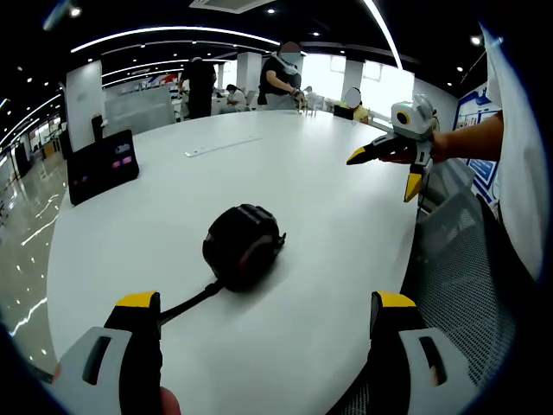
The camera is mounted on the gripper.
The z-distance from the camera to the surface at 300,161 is 521 millimetres.
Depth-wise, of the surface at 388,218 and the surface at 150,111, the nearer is the surface at 388,218.
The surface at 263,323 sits 171 millimetres from the camera.
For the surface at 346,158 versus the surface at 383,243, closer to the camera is the surface at 383,243.
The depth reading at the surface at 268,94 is 1440 millimetres.
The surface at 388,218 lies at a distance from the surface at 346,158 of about 326 millimetres.
